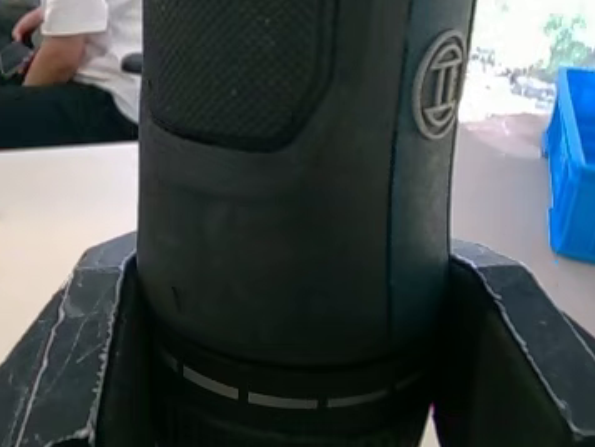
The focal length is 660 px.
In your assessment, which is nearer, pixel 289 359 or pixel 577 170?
pixel 289 359

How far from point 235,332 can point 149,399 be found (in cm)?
1.9

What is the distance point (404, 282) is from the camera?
71mm

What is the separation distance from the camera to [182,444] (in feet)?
0.269

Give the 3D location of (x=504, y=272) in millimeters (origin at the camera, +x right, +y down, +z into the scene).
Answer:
(23, 5, 76)

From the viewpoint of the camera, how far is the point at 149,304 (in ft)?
0.250

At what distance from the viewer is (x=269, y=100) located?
6.1 cm

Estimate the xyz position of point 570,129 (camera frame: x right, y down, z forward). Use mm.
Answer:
(234, -82, 577)

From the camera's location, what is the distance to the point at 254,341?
2.78 inches

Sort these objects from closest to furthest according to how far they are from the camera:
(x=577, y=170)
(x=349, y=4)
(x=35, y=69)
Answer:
(x=349, y=4) < (x=577, y=170) < (x=35, y=69)

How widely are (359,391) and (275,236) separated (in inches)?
0.86

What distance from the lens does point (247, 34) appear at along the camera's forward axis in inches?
2.33

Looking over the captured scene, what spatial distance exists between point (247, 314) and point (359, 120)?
0.077ft

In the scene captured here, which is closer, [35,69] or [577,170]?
[577,170]

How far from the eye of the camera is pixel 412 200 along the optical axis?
0.223 feet

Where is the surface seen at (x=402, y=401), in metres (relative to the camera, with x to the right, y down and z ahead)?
(0.012, 0.021, 0.079)

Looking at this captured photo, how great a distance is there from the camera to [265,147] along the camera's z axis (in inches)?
2.44

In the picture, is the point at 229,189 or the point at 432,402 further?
the point at 432,402

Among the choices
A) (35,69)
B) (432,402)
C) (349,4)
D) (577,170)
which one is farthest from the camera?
(35,69)

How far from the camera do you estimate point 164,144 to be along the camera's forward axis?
6.6cm

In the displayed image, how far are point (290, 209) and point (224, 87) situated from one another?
0.044 feet
